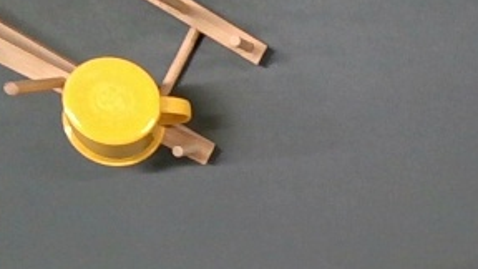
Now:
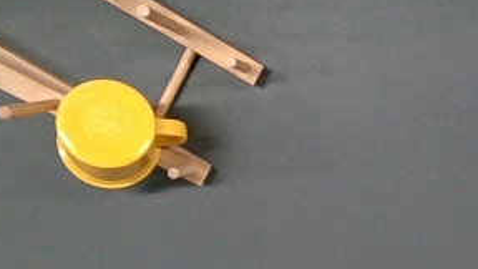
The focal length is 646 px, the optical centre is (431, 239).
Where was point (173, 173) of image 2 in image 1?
[177, 151]
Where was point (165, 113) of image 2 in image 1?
[169, 92]
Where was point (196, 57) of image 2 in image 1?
[200, 36]
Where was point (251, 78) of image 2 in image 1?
[254, 58]
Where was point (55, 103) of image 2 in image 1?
[61, 81]
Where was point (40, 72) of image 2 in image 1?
[45, 50]
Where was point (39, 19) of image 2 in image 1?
out of view
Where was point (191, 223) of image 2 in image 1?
[195, 201]
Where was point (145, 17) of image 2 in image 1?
out of view
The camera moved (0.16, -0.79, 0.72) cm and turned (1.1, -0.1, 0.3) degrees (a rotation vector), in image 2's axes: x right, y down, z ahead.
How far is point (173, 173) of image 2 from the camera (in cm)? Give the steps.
Match in image 1: (177, 151)
Lens distortion: small
Corrected for the turn = (177, 151) rotated by (-1.1, 0.1, -0.3) degrees = (178, 165)
Parallax in y = 165 - 173 = -8 px, too small to triangulate
Depth ≈ 54.2 cm
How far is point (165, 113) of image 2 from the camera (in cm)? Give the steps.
Match in image 1: (169, 92)
Lens distortion: small
Corrected for the turn = (169, 92) rotated by (-1.1, 0.1, -0.3) degrees = (171, 106)
Parallax in y = 106 - 113 = -7 px, too small to triangulate
Depth ≈ 55.9 cm
